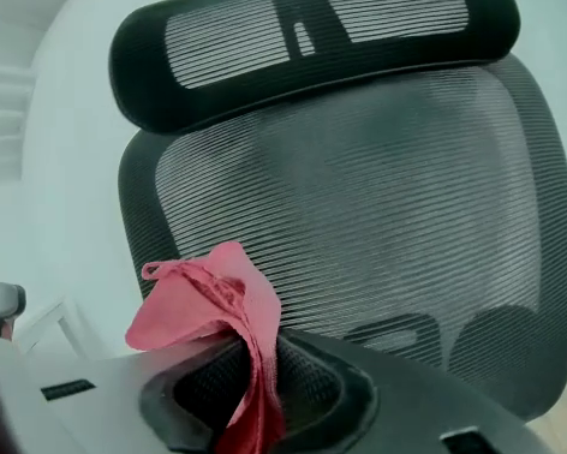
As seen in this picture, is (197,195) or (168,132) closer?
(168,132)

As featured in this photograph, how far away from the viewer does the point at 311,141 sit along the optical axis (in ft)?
0.479

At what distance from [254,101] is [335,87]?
2.82 inches

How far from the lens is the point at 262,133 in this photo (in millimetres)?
152

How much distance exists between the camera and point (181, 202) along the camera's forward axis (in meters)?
0.171

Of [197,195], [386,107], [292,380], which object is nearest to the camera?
[292,380]

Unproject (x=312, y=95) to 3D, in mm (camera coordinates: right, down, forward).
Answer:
(28, -116, 143)

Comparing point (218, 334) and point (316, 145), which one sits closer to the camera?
point (218, 334)

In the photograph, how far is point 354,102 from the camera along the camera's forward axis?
138 mm

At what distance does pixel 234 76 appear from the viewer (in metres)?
0.124

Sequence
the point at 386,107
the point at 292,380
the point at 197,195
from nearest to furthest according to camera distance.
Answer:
the point at 292,380 < the point at 386,107 < the point at 197,195

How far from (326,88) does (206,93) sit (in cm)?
10.1

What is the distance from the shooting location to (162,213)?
174mm

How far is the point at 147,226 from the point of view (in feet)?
0.554

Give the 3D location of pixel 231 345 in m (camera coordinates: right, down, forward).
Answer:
(-0.025, 0.058, 0.076)

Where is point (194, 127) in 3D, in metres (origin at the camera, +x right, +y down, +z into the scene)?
(-0.078, -0.090, 0.141)

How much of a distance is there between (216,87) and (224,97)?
11 mm

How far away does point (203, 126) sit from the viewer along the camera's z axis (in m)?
0.144

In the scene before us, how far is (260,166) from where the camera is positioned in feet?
0.507

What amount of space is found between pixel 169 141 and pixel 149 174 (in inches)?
1.86

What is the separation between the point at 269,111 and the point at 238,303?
15.9 centimetres

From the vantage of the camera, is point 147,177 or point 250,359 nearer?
point 250,359

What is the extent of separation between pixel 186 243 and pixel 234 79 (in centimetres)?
15.6
